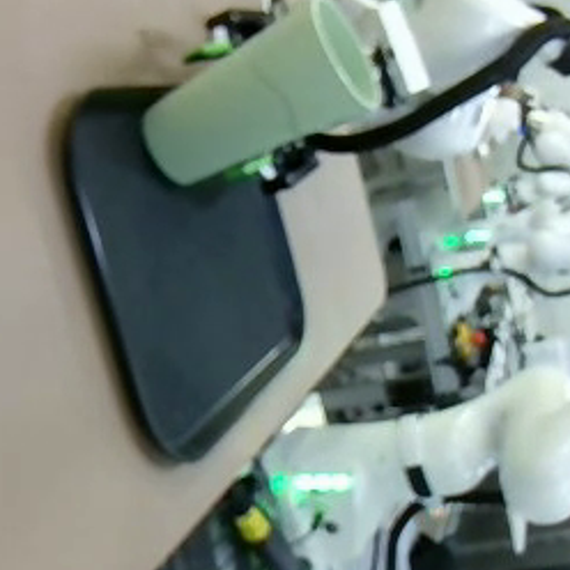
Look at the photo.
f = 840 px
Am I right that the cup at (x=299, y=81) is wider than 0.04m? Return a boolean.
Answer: true
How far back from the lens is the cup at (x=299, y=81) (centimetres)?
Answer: Its depth is about 54.2cm.
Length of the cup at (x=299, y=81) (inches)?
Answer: About 6.8in.
